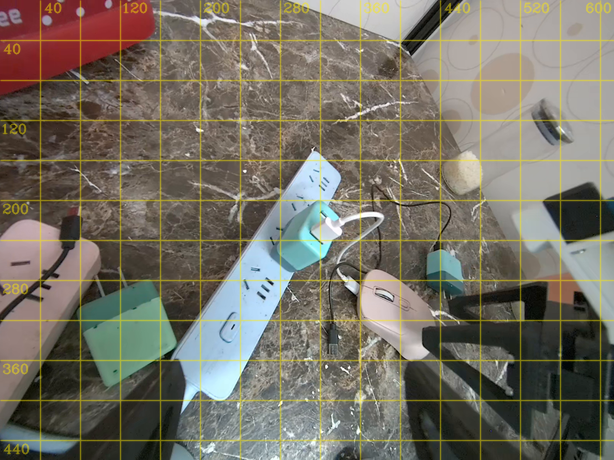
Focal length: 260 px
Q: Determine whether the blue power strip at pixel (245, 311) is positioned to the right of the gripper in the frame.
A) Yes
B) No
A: B
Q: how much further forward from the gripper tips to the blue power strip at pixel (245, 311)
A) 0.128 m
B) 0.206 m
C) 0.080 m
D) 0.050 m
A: C
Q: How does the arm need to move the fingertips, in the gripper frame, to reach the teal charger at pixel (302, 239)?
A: 0.008 m to the right, 0.002 m up, 0.093 m forward
